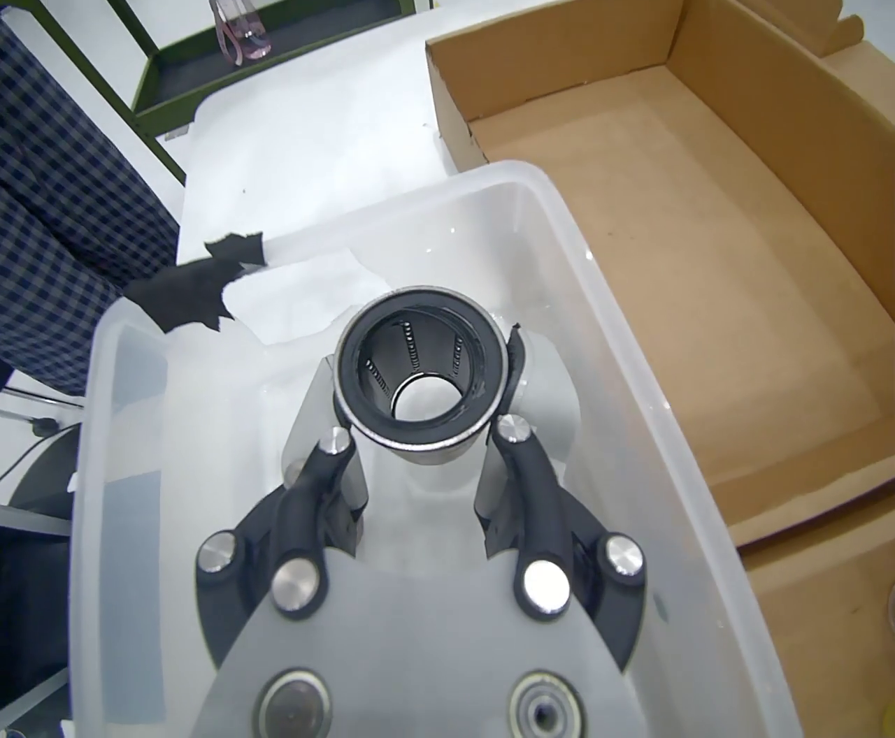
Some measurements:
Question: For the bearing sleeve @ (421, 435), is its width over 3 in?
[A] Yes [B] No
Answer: B

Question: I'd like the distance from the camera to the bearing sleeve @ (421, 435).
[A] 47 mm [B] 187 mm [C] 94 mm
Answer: C

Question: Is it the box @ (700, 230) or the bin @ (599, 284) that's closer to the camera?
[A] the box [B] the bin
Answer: B

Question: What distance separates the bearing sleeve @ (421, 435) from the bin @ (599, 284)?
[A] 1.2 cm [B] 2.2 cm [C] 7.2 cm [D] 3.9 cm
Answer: C

